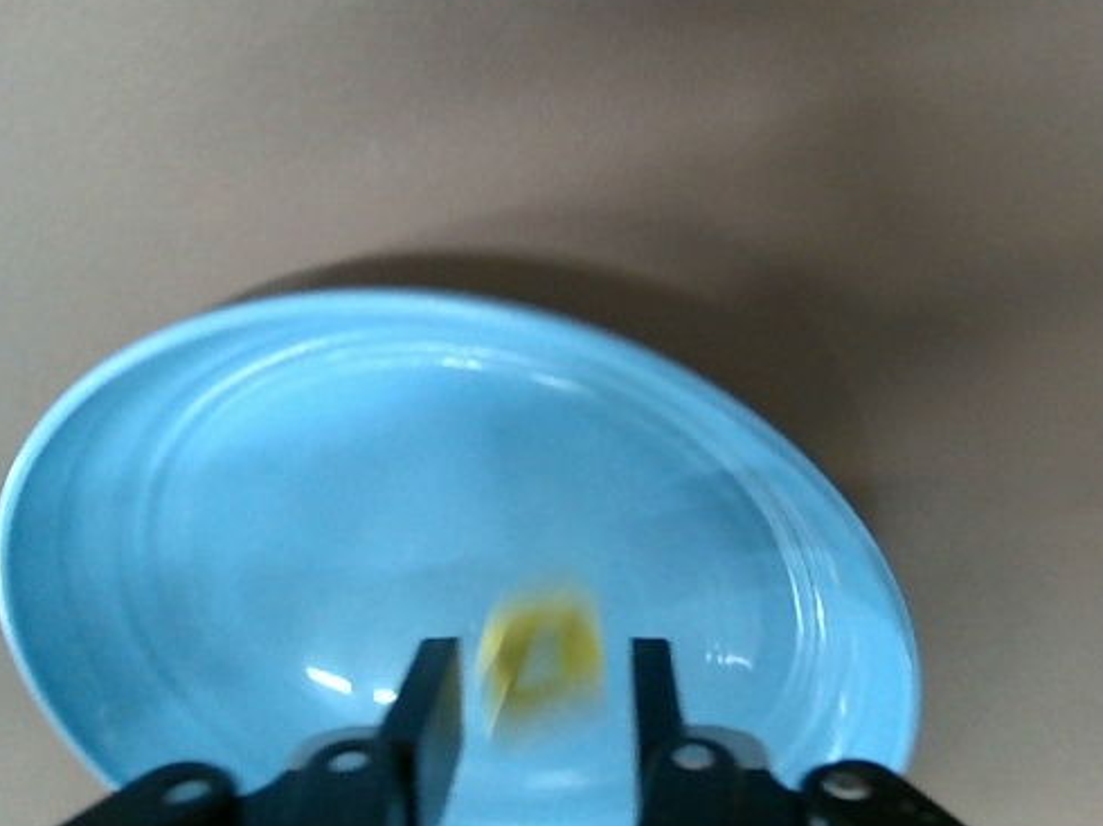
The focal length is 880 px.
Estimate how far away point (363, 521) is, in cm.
18.6
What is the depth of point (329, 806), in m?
0.10
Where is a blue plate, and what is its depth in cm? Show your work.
Location: (302, 485)
Edge pixels: (24, 450), (911, 734)
Span in the image = sqrt((911 - 24)^2 + (734 - 450)^2) = 931 px
True span ≈ 18.5 cm
Distance from the camera = focal length * true span / span in the image = 880 * 18.5 / 931 = 17.5 cm
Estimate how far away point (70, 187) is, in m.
0.16
